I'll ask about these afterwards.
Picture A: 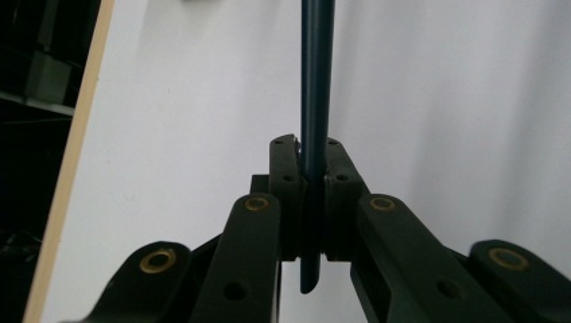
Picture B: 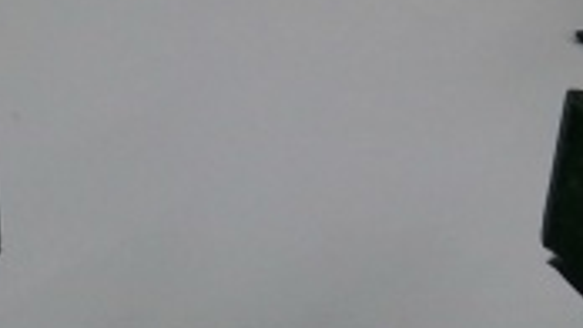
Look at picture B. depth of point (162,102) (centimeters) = 26
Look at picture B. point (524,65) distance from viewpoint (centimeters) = 29
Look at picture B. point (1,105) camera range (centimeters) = 25
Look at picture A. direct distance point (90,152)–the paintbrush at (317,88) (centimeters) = 35
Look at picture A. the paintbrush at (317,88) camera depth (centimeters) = 8
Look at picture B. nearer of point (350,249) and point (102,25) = point (350,249)
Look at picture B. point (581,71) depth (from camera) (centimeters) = 29
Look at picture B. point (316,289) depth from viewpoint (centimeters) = 21
